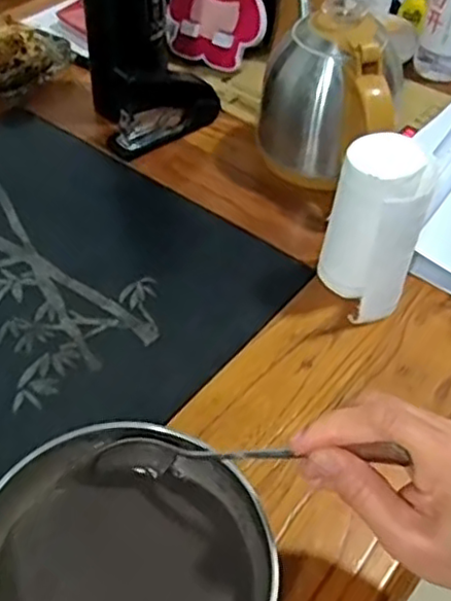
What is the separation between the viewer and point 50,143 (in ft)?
2.430

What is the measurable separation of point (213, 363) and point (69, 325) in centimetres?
12.4

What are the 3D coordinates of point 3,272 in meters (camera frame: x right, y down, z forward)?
(-0.197, -0.025, 0.610)

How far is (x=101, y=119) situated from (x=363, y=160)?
1.182 feet

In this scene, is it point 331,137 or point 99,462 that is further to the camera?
point 331,137

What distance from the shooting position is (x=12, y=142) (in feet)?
2.441

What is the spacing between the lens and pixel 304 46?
2.019 ft

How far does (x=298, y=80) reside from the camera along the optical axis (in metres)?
0.638

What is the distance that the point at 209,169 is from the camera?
70.3 centimetres

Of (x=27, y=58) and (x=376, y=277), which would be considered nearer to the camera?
(x=376, y=277)

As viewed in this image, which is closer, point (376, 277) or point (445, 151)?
point (376, 277)

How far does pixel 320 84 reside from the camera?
0.630 metres

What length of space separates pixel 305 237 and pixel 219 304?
11.1 centimetres

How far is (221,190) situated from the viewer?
0.681m

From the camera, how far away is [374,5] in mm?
872

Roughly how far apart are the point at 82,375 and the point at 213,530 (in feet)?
0.616

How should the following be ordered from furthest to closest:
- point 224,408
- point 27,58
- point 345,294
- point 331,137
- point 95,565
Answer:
point 27,58, point 331,137, point 345,294, point 224,408, point 95,565

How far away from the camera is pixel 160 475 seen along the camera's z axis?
415 mm

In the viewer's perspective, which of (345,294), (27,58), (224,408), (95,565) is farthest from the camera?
(27,58)

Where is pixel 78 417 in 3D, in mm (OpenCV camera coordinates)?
(-108, 85, 508)

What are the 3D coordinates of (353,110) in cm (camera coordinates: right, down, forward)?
(11.1, -16.5, 60.6)

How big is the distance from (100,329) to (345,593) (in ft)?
0.887

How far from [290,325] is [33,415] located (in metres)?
0.213
